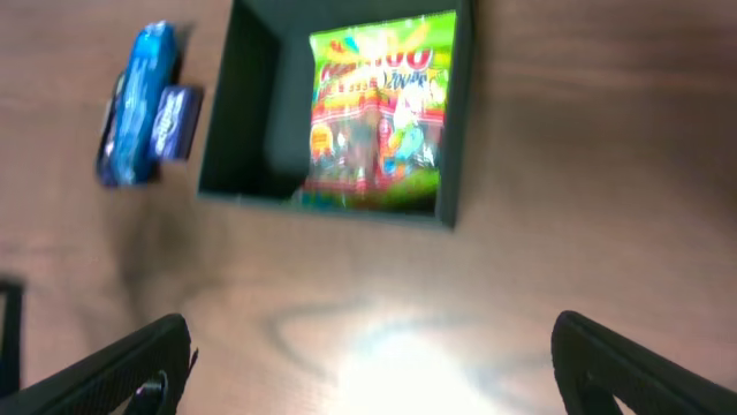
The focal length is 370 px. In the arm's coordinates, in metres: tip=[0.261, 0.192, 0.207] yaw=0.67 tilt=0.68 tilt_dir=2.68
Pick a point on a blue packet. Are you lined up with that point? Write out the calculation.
Blue packet: pixel (152, 61)
Going straight down, the gripper lands at: (456, 295)
Gap right in the image ≈ -0.308 m
Gap up in the image ≈ 0.240 m
Image right, in the arm's axes = (cos(yaw), sin(yaw)) = (cos(0.67), sin(0.67)) = (0.784, 0.621)
Image up, in the arm's axes = (-sin(yaw), cos(yaw)) = (-0.621, 0.784)
Move = gap right × image right + gap up × image up = -0.308 × (0.784, 0.621) + 0.240 × (-0.621, 0.784) = (-0.391, -0.003) m
Goal = tip + move = (0.261, 0.192) + (-0.391, -0.003) = (-0.130, 0.189) m
Distance to move = √((-0.391)² + (-0.003)²) = 0.391 m
Lined up (within 0.02 m)? 0.391 ≥ 0.02, so no
